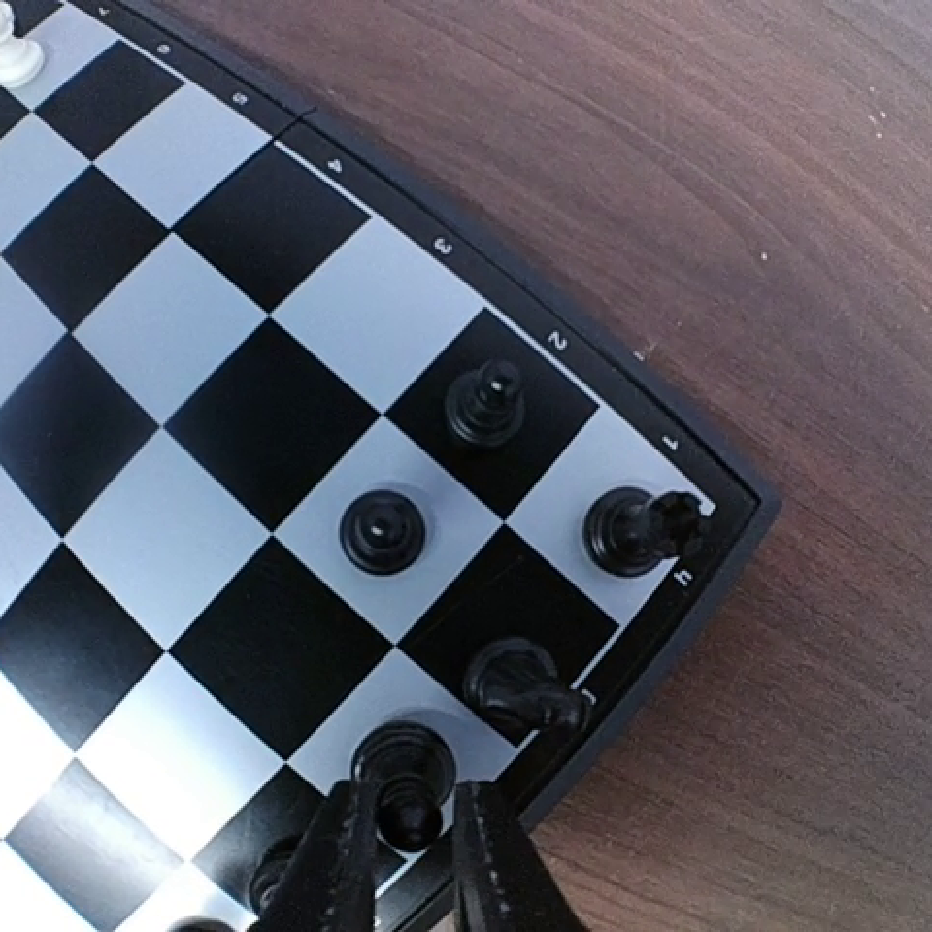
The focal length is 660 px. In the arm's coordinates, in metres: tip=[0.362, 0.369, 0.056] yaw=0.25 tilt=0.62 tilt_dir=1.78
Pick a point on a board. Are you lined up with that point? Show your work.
Board: at (90, 402)
Where the gripper would land if lowered straight down: (414, 814)
Offset right in the image ≈ -0.066 m
Offset up in the image ≈ 0.074 m
Image right, in the arm's axes = (cos(yaw), sin(yaw)) = (cos(0.25), sin(0.25)) = (0.969, 0.247)
Image up, in the arm's axes = (-sin(yaw), cos(yaw)) = (-0.247, 0.969)
Move = offset right × image right + offset up × image up = -0.066 × (0.969, 0.247) + 0.074 × (-0.247, 0.969) = (-0.082, 0.055) m
Target = tip + move = (0.362, 0.369) + (-0.082, 0.055) = (0.280, 0.424) m
Length of the move = √((-0.082)² + 0.055²) = 0.099 m
Lined up (within 0.02 m)? 0.099 ≥ 0.02, so no
